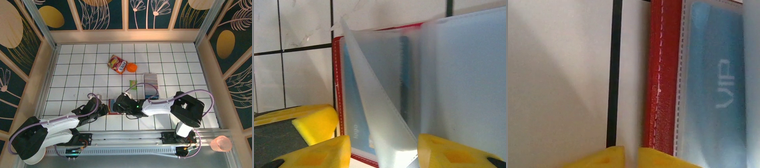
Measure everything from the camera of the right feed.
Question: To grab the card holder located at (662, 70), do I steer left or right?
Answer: right

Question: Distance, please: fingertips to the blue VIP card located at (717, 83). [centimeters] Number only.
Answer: 4.9

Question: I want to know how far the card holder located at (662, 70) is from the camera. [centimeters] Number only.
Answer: 9.7

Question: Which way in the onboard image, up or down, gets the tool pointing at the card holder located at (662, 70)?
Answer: up

